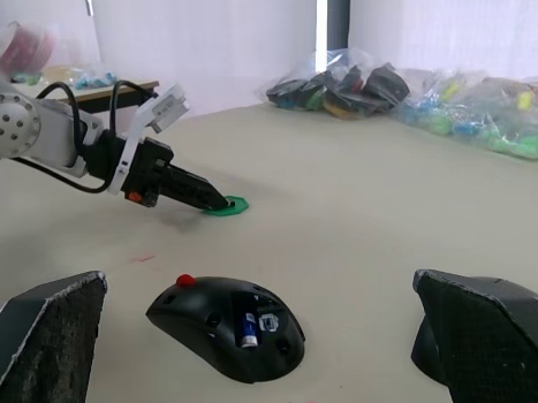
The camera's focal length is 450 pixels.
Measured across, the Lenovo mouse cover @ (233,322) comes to 5.8 cm.
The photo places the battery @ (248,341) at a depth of 25.5 cm.
